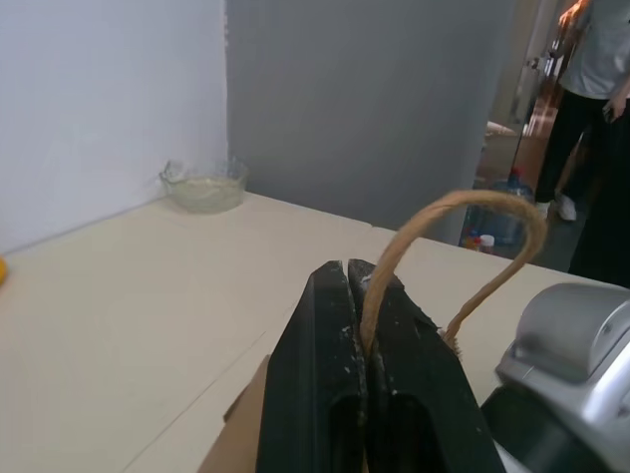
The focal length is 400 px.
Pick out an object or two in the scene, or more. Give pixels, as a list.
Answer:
- tan loop handle [446,227]

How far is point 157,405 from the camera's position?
0.335 metres

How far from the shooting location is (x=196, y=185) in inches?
30.51

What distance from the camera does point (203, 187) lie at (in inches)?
29.44

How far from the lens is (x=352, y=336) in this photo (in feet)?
0.207

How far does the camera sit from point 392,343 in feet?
0.203

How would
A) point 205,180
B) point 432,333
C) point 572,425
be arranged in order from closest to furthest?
point 432,333
point 572,425
point 205,180

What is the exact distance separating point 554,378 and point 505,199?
15.1 centimetres

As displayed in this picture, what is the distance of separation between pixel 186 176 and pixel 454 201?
838 millimetres

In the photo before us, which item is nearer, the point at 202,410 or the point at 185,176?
the point at 202,410

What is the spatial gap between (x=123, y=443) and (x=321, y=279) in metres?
0.307

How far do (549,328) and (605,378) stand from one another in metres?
0.028

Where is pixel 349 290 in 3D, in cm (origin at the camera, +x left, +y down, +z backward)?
(-0.7, 1.0, -7.5)

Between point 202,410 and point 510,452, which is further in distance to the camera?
point 202,410

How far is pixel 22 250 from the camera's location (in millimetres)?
567

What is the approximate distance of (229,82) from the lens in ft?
2.878

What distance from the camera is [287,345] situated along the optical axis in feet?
0.217

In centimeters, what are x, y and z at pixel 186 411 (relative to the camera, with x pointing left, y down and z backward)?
(10.8, 14.9, -33.1)
